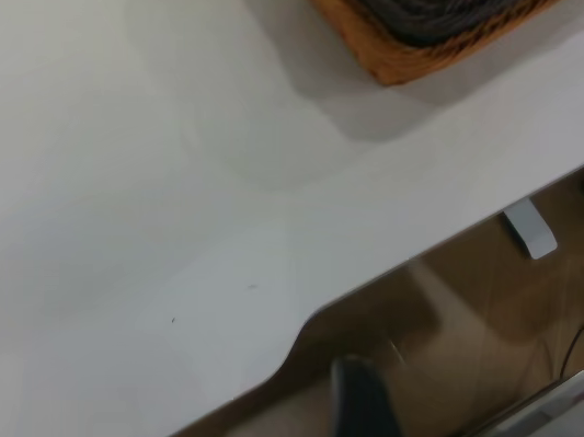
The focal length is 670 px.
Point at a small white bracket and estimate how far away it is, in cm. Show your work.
Pixel: (531, 229)
Endpoints: (519, 236), (544, 220)
Size in the image = √((544 - 519)² + (236 - 220)²) = 30 px
Real size ≈ 6.2 cm
Distance = focal length × real size / size in the image = 670 × 6.2 / 30 = 138.5 cm
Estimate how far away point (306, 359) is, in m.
1.230
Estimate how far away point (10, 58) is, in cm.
50.0
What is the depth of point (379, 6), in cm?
42.2
